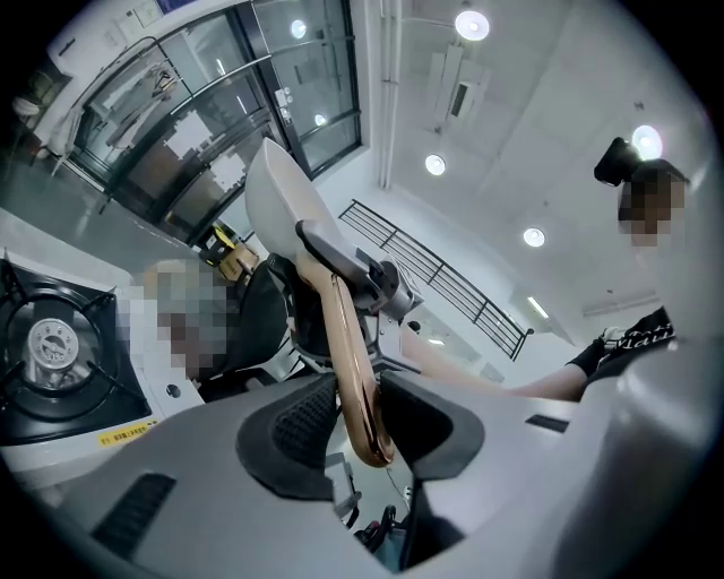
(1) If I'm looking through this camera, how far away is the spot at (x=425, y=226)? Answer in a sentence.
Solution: It's about 14.4 ft away.
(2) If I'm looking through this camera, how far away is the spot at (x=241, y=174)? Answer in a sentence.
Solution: It's about 7.1 ft away.
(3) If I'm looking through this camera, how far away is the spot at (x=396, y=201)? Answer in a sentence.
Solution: It's about 15.2 ft away.
